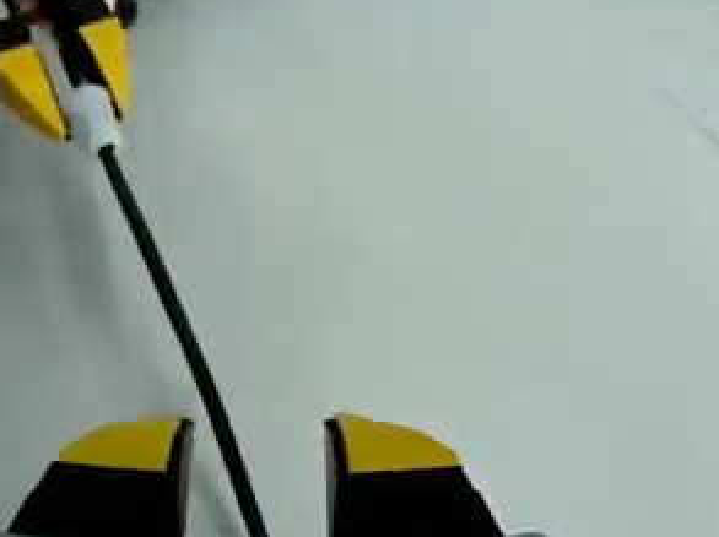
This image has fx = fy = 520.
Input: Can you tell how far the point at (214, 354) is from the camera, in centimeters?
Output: 24.4
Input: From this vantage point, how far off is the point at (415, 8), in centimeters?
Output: 51.7
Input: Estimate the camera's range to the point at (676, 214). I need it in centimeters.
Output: 32.6
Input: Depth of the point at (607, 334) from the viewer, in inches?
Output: 10.4
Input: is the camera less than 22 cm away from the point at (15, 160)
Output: nope
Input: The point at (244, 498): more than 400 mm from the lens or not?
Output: nope
